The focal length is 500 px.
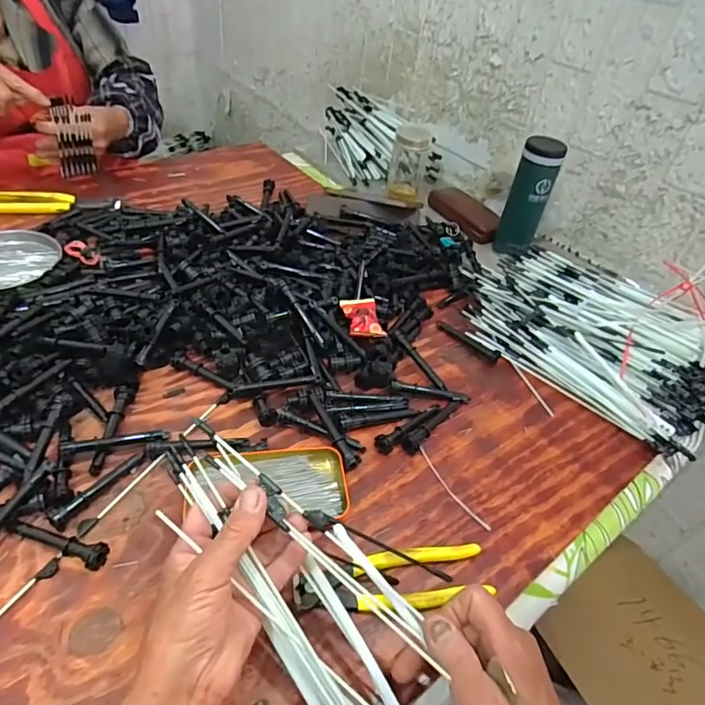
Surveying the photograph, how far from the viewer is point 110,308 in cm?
60.2

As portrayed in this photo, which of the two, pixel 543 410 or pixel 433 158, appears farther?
pixel 433 158

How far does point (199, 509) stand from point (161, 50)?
1.87 meters

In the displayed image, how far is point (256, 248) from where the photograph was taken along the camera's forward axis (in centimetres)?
73.2

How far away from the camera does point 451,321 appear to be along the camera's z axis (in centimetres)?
69.5

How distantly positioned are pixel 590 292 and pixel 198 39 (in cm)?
174.1

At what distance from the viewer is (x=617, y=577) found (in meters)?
0.95

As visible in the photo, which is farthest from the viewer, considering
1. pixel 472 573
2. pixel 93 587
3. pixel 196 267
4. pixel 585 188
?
pixel 585 188

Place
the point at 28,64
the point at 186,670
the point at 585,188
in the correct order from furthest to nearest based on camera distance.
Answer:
the point at 28,64
the point at 585,188
the point at 186,670

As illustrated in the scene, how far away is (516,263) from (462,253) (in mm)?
128

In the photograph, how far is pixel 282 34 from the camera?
4.397 ft

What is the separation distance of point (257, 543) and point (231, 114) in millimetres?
1692

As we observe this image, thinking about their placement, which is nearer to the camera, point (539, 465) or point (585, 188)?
point (539, 465)

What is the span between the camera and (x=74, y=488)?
0.46 m

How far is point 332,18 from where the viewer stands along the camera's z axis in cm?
118.5

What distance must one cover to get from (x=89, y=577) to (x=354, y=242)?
55.7 cm

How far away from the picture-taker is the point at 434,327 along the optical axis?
68.8 cm

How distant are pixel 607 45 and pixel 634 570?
0.92 m

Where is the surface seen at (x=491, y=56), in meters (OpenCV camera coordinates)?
(0.248, -0.529, 0.895)

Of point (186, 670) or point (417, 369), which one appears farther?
point (417, 369)

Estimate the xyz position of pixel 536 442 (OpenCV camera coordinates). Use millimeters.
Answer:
(207, 101, 562)

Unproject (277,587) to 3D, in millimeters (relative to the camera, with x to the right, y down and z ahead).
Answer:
(-52, 163, 348)

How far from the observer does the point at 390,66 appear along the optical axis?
109.2 cm
